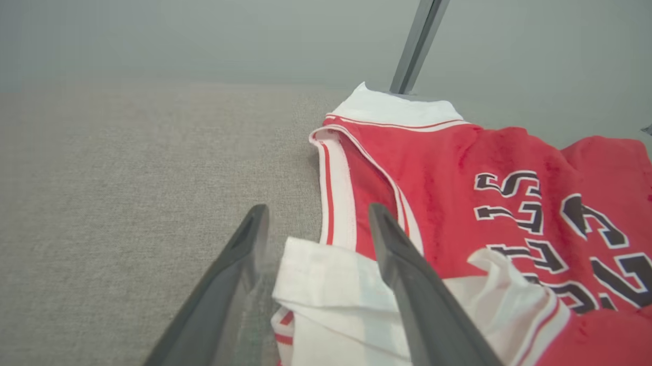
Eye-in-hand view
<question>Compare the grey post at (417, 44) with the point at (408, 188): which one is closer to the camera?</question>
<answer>It looks like the point at (408, 188) is nearer.</answer>
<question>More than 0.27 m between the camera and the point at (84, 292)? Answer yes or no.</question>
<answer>No</answer>
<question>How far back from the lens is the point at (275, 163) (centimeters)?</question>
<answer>About 21.0 cm.</answer>
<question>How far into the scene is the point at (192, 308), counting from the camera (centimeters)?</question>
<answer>The point at (192, 308) sits about 6.1 cm away.</answer>
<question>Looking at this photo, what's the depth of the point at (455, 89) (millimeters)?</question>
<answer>The depth is 700 mm.</answer>
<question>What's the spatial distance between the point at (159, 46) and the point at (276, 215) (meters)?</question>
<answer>About 0.551 m, straight-line.</answer>
